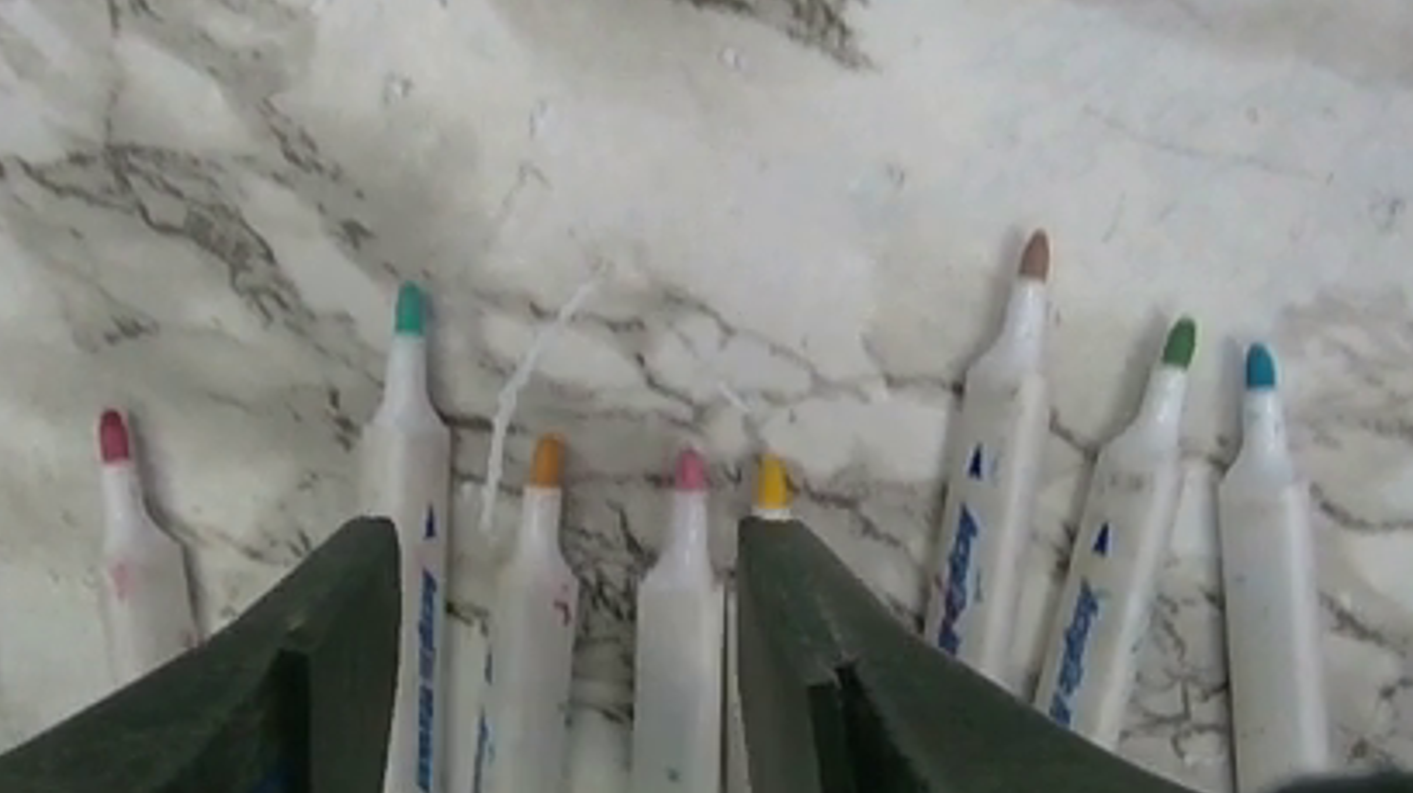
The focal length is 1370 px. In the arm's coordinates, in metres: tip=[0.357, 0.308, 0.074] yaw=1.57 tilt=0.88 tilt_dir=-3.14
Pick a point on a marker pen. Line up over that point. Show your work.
Marker pen: at (1130, 507)
Where the gripper would land: (584, 499)
Offset right in the image ~ 0.078 m
Offset up in the image ~ -0.001 m
Image right, in the arm's axes = (cos(yaw), sin(yaw)) = (cos(1.57), sin(1.57)) = (0.001, 1.000)
Image up, in the arm's axes = (-sin(yaw), cos(yaw)) = (-1.000, 0.001)
Move = offset right * image right + offset up * image up = 0.078 * (0.001, 1.000) + (-0.001) * (-1.000, 0.001) = (0.001, 0.078) m
Target = tip + move = (0.357, 0.308) + (0.001, 0.078) = (0.358, 0.386) m
Distance to move = sqrt(0.001**2 + 0.078**2) = 0.078 m
Lined up to begin with (within 0.02 m)? 0.078 >= 0.02, so no
